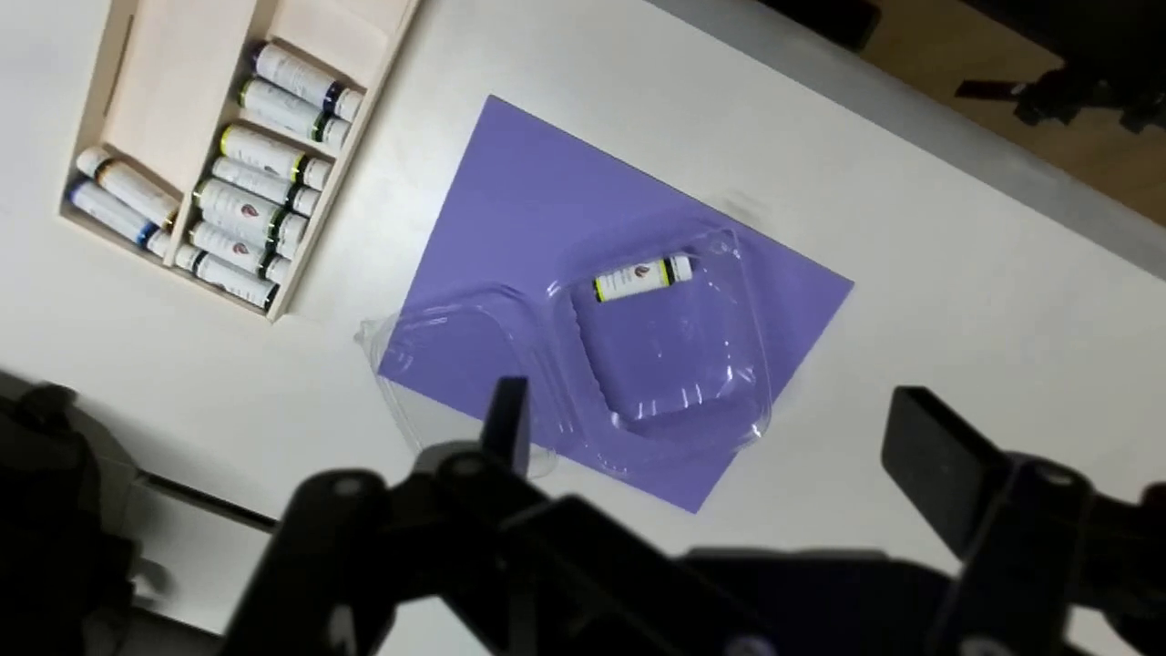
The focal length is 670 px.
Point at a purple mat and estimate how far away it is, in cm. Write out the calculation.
Location: (511, 199)
Opposite edges: (430, 234), (773, 405)
Apparent size = √((773 - 430)² + (405 - 234)²) = 383 px
Real size ≈ 33.0 cm
Depth = focal length × real size / apparent size = 670 × 33.0 / 383 = 57.7 cm
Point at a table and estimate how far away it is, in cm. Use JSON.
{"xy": [821, 182], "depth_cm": 52.1}
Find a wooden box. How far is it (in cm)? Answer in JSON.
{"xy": [178, 82], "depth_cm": 49.5}
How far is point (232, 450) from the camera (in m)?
0.622
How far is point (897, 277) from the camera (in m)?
0.551
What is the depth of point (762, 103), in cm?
49.9
